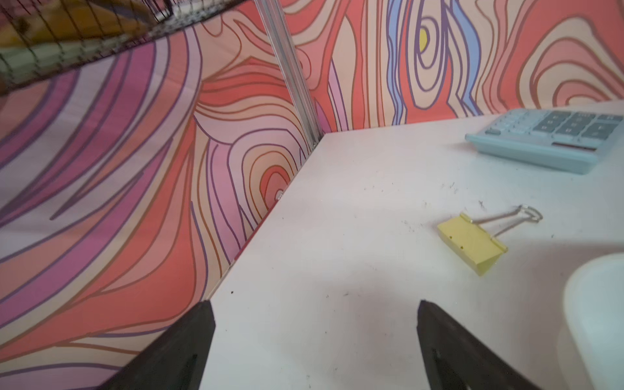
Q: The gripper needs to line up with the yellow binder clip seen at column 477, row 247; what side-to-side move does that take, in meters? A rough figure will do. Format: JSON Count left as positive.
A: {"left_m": -0.15}
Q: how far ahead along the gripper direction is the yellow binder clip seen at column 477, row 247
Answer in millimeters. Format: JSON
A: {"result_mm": 97}
